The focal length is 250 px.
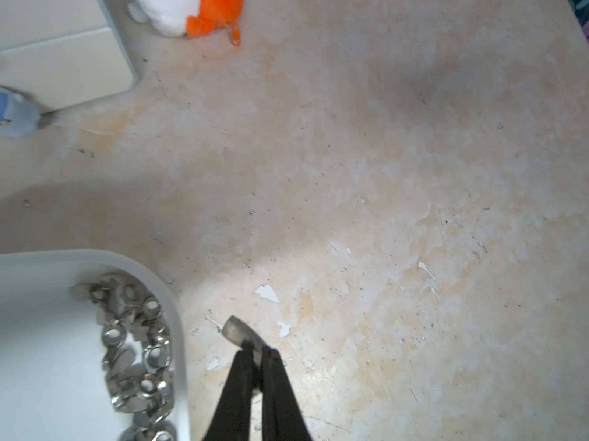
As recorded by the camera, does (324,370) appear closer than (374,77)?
Yes

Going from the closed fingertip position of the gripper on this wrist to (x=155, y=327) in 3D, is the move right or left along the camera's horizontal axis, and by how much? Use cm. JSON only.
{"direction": "left", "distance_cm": 8.8}

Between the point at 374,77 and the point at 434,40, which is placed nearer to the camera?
the point at 374,77

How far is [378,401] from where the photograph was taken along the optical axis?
0.20 m

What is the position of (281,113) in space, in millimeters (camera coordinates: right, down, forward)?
(-13, -89, 219)

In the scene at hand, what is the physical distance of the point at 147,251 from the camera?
17.4 centimetres

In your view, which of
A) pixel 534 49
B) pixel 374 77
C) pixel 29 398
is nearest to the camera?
pixel 29 398

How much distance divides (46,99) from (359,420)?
1.076 feet

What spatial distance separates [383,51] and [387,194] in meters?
0.14

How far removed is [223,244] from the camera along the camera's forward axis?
19.0 centimetres

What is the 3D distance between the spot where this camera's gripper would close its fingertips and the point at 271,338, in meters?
0.10

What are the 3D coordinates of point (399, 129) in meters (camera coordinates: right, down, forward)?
(0.098, -0.081, 0.250)

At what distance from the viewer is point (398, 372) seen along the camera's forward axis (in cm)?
21.3

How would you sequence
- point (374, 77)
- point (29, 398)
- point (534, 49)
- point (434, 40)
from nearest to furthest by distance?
point (29, 398) < point (374, 77) < point (434, 40) < point (534, 49)

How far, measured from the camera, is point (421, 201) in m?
0.24

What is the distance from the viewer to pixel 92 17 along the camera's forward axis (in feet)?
0.43

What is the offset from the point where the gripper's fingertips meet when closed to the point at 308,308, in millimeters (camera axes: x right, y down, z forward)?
(22, 15, 107)

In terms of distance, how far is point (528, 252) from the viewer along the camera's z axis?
26.6 cm

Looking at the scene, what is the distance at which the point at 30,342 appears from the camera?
14.5 centimetres

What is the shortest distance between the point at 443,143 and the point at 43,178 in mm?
347

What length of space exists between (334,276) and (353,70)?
0.18 m

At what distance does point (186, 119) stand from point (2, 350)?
200 mm

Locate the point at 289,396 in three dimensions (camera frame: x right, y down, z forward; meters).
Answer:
(-0.002, 0.047, 0.070)

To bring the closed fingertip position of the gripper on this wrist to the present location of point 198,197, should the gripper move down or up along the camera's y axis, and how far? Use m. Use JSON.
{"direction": "up", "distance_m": 0.068}

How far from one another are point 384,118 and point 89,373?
0.31 metres

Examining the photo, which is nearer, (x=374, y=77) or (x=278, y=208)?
(x=278, y=208)

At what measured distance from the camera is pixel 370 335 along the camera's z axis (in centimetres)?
21.1
